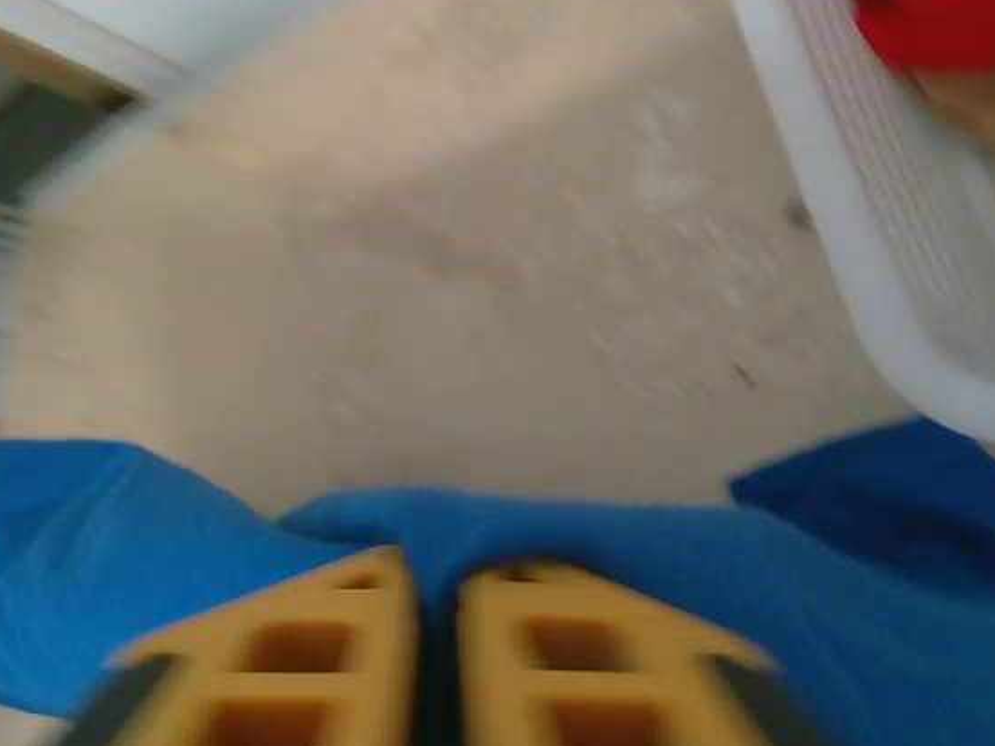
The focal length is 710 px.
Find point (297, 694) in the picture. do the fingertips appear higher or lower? higher
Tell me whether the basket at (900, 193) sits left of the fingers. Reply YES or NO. NO
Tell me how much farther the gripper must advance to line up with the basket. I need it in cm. 13.9 cm
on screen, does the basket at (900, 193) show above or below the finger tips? above
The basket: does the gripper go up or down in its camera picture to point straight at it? up
